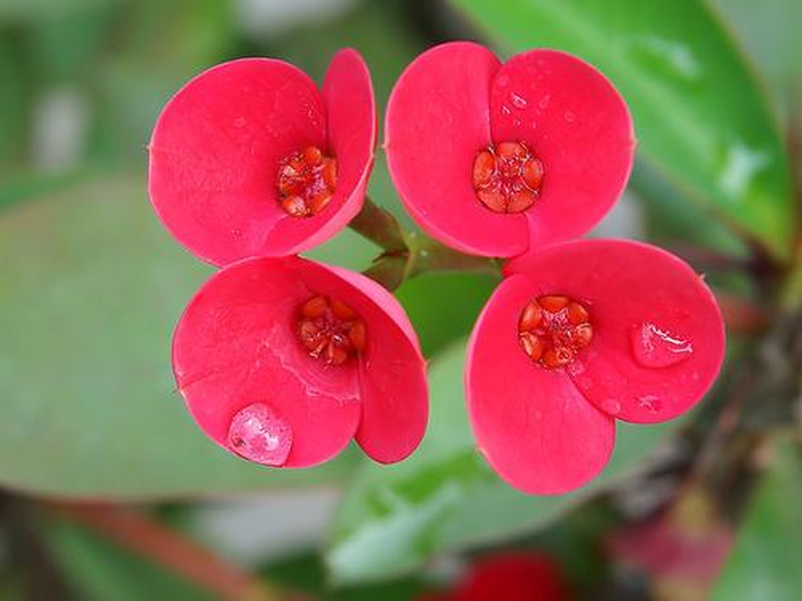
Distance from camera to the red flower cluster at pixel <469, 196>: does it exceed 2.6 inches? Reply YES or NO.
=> YES
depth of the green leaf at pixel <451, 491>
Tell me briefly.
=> Roughly 5.3 inches.
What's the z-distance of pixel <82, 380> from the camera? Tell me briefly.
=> About 5.4 inches.
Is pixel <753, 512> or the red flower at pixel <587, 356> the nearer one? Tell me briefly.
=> Closer: the red flower at pixel <587, 356>
